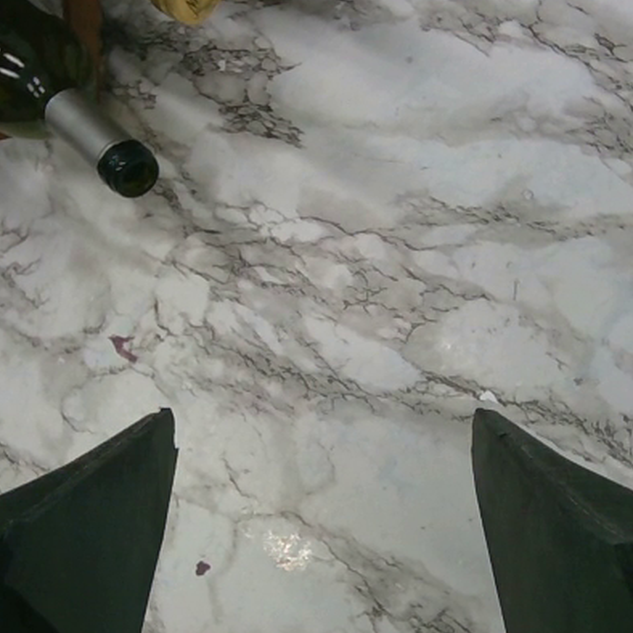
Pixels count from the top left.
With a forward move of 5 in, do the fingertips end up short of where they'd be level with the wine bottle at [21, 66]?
yes
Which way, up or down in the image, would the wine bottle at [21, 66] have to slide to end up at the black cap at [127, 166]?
down
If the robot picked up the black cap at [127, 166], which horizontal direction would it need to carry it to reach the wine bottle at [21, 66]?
left
